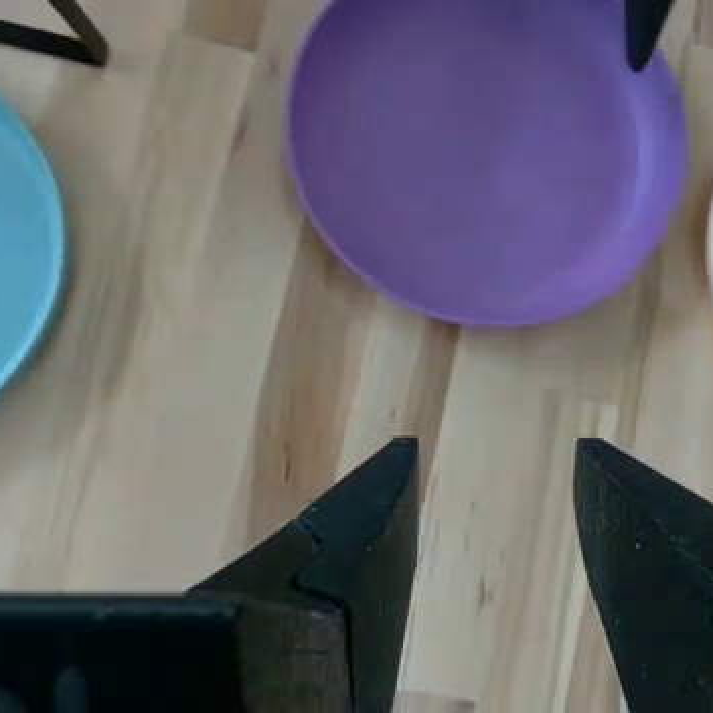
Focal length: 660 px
does the purple plate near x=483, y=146 fall within 0.1 metres of gripper tips
(Y/N)
N.

